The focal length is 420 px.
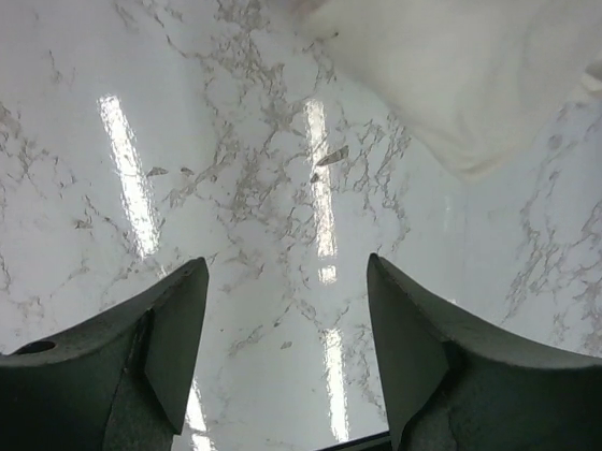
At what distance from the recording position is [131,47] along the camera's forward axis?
0.825ft

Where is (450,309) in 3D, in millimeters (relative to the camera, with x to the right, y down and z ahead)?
(34, 19, 98)

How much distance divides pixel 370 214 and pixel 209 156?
0.438ft

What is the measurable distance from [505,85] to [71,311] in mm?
367

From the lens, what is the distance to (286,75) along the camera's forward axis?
0.919 feet

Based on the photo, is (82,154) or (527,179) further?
(527,179)

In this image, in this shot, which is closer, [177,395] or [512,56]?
[177,395]

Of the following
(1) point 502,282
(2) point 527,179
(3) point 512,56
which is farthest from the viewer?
(1) point 502,282

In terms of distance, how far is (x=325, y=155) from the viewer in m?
0.309

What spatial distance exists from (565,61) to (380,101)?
0.490 ft

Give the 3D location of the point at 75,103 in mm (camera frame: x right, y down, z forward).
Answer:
(-140, -76, 255)

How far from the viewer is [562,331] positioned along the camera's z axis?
447 mm

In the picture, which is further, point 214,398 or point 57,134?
point 214,398

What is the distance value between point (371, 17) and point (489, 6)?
81 millimetres

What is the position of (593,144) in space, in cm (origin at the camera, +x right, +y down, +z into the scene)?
(25.2, -7.0, 36.4)

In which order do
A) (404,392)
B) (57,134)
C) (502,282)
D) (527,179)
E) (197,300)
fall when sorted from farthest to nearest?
(502,282) > (527,179) > (57,134) > (197,300) > (404,392)

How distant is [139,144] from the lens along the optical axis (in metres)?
0.274

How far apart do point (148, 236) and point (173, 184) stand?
0.043 metres

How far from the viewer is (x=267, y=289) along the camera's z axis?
0.340 meters

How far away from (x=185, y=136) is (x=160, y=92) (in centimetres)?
3.2

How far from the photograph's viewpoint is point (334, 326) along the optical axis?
14.63 inches

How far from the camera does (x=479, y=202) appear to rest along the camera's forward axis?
35.8cm

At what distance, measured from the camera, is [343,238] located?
340 mm
